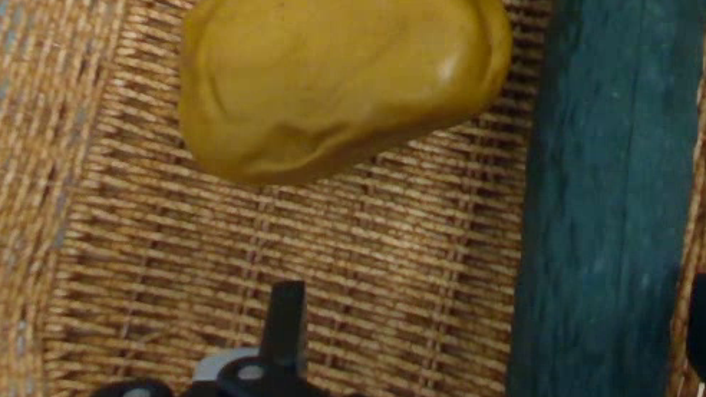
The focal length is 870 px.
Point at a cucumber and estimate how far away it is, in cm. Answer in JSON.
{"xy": [609, 177], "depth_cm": 19.9}
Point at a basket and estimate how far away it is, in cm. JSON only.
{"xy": [71, 261], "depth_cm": 25.5}
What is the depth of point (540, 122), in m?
0.217
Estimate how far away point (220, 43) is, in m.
0.214
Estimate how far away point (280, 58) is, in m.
0.210
